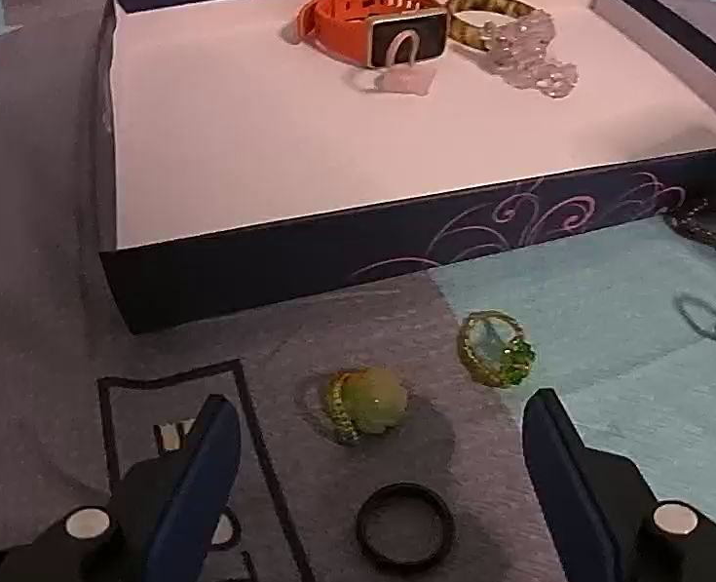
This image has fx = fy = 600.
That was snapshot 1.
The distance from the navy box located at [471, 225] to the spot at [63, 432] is 5 inches.
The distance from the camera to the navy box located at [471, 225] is 7 inches.
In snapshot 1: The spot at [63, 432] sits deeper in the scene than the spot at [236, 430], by 1 inch.
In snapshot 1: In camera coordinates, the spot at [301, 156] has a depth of 8 inches.
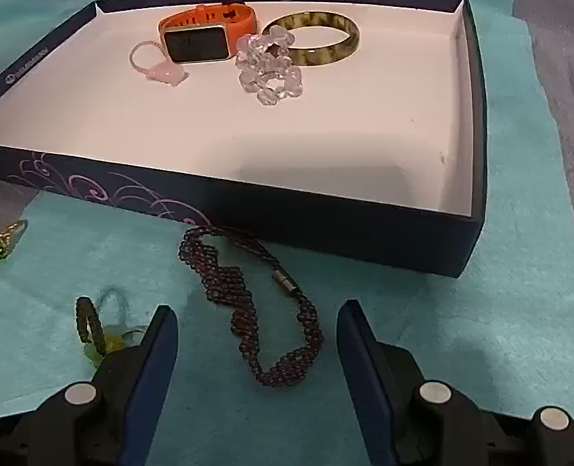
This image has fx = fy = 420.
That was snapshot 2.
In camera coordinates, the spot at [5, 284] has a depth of 6 inches.
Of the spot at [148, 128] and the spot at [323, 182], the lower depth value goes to the spot at [323, 182].
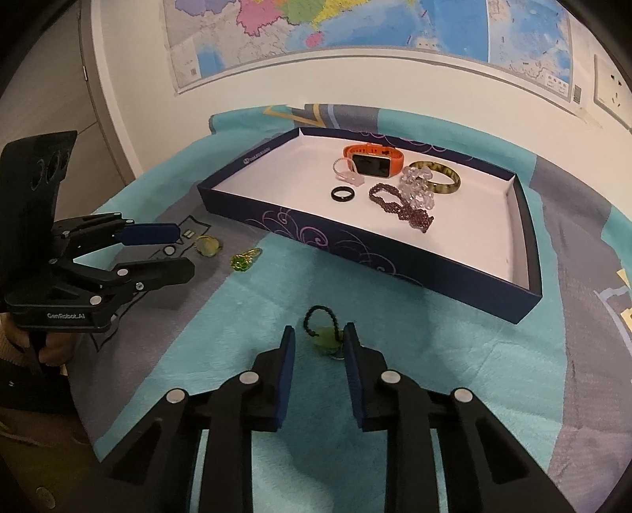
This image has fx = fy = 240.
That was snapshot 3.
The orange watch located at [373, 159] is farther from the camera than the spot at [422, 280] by 3 inches.
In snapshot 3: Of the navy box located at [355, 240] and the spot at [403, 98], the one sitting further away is the spot at [403, 98].
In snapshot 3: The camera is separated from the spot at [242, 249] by 7 inches.
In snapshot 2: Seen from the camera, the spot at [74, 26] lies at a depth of 11 inches.
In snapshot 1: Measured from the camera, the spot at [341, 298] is 7 inches away.
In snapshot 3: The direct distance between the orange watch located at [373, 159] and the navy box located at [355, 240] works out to 5 inches.
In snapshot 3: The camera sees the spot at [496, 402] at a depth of 4 inches.
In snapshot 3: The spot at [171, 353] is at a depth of 5 inches.
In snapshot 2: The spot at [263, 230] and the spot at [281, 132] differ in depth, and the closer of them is the spot at [263, 230].
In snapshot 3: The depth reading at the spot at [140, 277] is 5 inches.
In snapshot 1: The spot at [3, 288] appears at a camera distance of 7 inches.
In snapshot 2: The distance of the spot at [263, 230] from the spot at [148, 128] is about 4 inches.
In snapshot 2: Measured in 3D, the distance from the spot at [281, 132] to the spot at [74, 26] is 9 inches.
